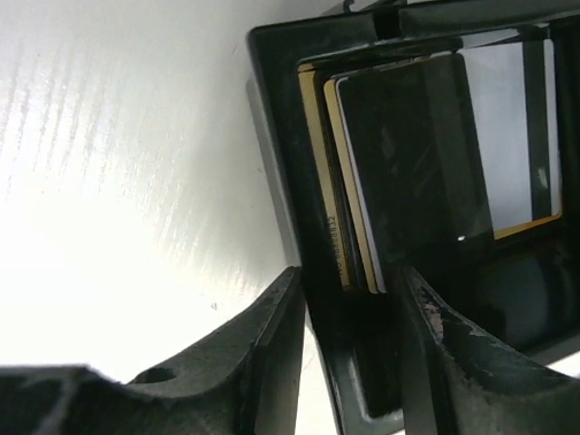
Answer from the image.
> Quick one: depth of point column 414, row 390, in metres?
0.104
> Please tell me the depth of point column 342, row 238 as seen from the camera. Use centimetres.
16.7
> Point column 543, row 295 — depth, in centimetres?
17.8
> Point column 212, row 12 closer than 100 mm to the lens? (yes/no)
no
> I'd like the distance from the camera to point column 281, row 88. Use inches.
4.7
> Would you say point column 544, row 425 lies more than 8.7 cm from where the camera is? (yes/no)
no
